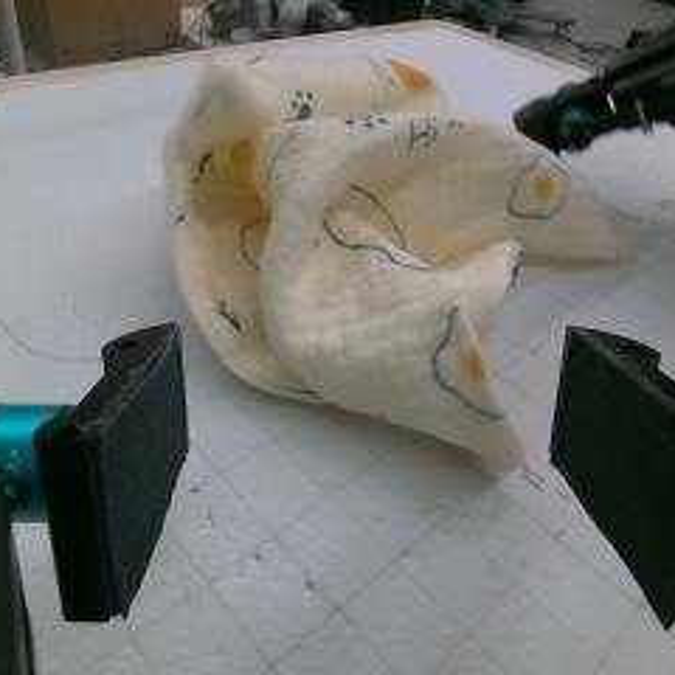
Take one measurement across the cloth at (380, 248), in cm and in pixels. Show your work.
True size ≈ 12.8 cm
Endpoints: (166, 147), (501, 305)
Apparent size = √((501 − 166)² + (305 − 147)²) = 370 px
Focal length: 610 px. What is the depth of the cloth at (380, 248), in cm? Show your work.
Depth = focal length × true size ÷ apparent size = 610 × 12.8 ÷ 370 = 21.1 cm
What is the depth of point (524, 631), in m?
0.143
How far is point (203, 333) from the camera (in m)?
0.194
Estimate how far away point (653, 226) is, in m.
0.307
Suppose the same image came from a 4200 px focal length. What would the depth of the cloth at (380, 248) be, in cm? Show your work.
Depth = focal length × true size ÷ apparent size = 4200 × 12.8 ÷ 370 = 145.3 cm
